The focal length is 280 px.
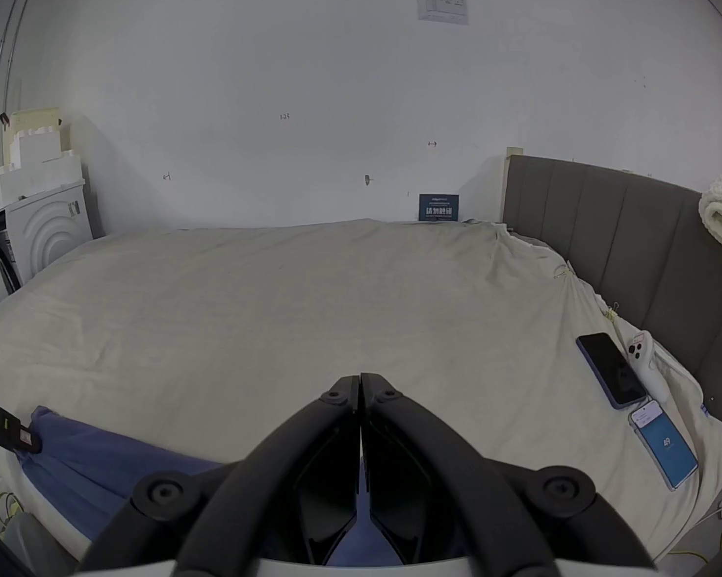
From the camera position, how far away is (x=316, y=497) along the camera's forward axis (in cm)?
6.9

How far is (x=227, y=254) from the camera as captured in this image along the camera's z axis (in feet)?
2.707

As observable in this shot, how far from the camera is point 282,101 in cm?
93.5

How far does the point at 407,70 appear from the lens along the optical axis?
86.9cm

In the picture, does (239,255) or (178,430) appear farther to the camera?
(239,255)

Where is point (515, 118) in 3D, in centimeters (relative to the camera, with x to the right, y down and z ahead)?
(67.6, -71.9, 93.3)

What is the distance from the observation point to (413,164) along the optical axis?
1060 millimetres

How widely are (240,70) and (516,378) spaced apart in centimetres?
138.1

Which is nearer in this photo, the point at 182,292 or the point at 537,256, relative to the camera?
the point at 182,292

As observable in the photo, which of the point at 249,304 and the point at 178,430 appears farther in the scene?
the point at 249,304

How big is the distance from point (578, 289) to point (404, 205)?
0.793 meters

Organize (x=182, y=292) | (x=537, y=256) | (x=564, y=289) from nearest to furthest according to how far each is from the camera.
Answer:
(x=564, y=289)
(x=182, y=292)
(x=537, y=256)

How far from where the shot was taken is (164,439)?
0.278 meters

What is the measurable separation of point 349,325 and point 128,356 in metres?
0.426

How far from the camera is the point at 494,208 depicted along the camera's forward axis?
1.131 metres

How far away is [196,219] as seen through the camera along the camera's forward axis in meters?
1.180

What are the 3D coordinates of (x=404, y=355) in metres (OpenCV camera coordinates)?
(0.069, 0.107, 0.434)

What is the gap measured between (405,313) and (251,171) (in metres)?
0.961

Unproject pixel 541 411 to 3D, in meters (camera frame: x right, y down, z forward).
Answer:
(0.244, 0.175, 0.309)

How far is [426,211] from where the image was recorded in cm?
115.0

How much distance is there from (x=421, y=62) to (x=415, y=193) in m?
0.565

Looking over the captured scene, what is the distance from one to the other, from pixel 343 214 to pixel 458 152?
22.20 inches

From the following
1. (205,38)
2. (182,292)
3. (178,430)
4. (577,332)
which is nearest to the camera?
(178,430)
